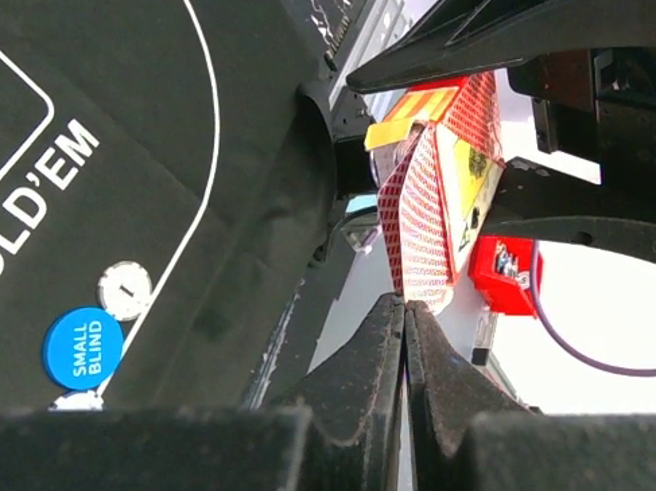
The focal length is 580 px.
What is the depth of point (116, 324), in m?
0.379
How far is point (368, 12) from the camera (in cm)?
70.2
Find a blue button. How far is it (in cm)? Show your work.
Position in the image: (82, 347)
Endpoints: (56, 321), (109, 375)
Size in the image = sqrt((109 - 56)^2 + (375 - 321)^2) = 76 px
True size ≈ 4.8 cm
Depth = focal length * true size / size in the image = 580 * 4.8 / 76 = 36.6 cm
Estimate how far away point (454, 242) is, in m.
0.209
